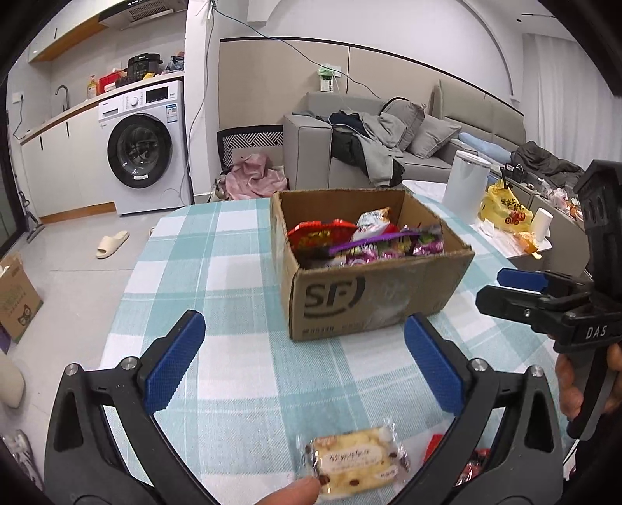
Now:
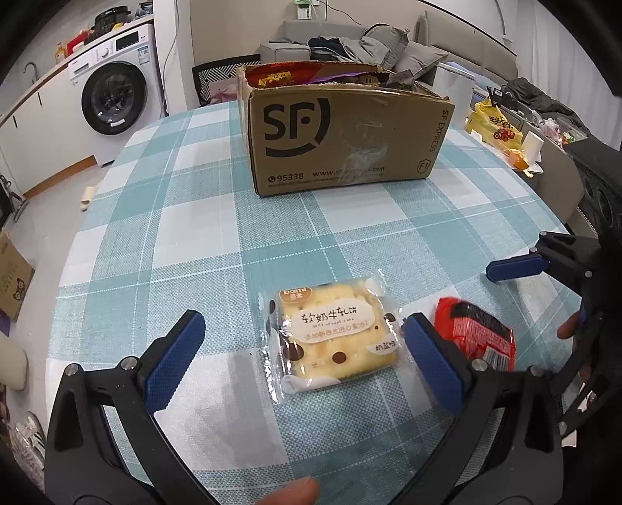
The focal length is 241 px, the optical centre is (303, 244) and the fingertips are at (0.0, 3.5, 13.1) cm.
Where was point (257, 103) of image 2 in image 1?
[302, 281]
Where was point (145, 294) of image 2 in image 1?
[194, 420]
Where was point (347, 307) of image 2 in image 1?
[363, 450]
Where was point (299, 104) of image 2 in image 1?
[339, 282]
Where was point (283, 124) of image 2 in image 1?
[322, 296]
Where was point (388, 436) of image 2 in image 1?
out of view
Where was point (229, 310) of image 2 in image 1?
[271, 444]
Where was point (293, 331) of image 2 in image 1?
[323, 466]
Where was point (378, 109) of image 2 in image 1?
[406, 275]
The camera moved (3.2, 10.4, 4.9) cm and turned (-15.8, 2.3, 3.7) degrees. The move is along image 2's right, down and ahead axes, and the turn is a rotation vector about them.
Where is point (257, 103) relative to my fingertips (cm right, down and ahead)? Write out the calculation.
Match in image 1: (302, 281)
Lens distortion: too large to triangulate
Depth ≈ 19.7 cm
Right of the camera ≈ -4.3 cm
Down from the camera ≈ -13.4 cm
Offset = (right, down, depth) - fingertips = (-4.3, -13.4, 19.7) - (0.0, 3.5, 13.1) = (-4.3, -16.9, 6.6) cm
Between the fingers? no
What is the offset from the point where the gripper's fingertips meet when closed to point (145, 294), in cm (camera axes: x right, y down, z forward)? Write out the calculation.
Match in image 1: (194, 420)
Lens distortion: significant, but it mostly cancels in the depth
With the camera's turn undone = (194, 420) rotated by (15.8, -2.3, -3.7) degrees = (207, 341)
Disparity in x = 207 - 145 = 62 px
Pixels from centre = 207 - 303 = -96 px
Depth = (focal length · move right - pixels from centre · move ahead) / disparity = (241 · 3.2 - (-96) · 4.9) / 62 = (771.2 - (-470.4)) / 62 = 1241.6 / 62 = 20.0 cm
Right of the camera ≈ -15.8 cm
Down from the camera ≈ 5.0 cm
Offset = (right, down, depth) - fingertips = (-15.8, 5.0, 20.0) - (0.0, 3.5, 13.1) = (-15.8, 1.5, 6.9) cm
Between the fingers? no
